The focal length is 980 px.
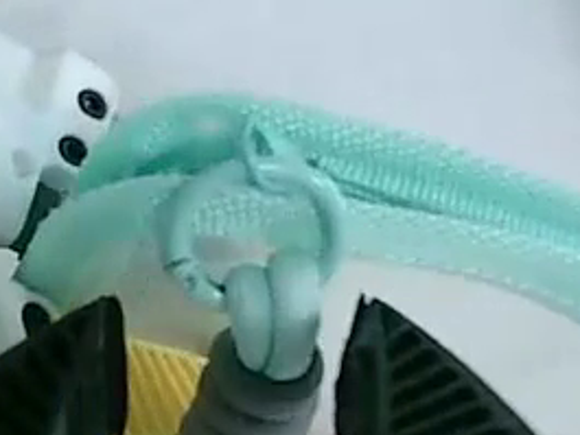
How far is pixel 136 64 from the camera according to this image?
0.379 m

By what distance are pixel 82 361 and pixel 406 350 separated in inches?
1.58

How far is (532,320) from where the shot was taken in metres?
0.405

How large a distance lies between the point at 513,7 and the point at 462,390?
1.288 ft

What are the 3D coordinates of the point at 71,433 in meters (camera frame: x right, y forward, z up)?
(-0.025, 0.112, -0.025)

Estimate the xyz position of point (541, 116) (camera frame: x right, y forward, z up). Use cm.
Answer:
(11.3, 45.7, 4.6)

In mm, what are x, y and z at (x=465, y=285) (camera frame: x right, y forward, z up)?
(69, 399, -27)

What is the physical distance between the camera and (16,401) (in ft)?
0.357

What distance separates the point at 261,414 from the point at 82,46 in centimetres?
26.8

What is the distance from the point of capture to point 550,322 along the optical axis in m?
0.408

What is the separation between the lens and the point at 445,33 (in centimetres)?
45.5

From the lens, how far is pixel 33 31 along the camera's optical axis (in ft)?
1.201

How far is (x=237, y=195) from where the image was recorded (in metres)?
0.137

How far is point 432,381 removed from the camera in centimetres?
11.9

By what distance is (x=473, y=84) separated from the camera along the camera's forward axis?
0.448 m
